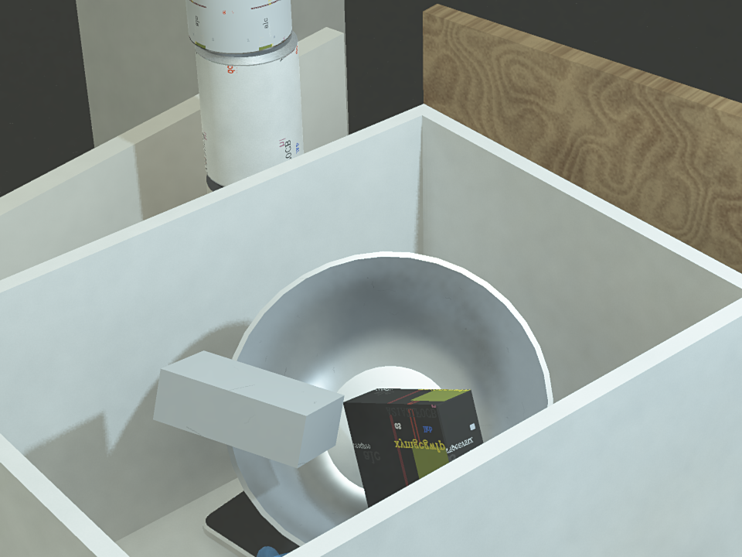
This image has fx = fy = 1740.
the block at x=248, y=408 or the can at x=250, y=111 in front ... block
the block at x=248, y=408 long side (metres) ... 0.103
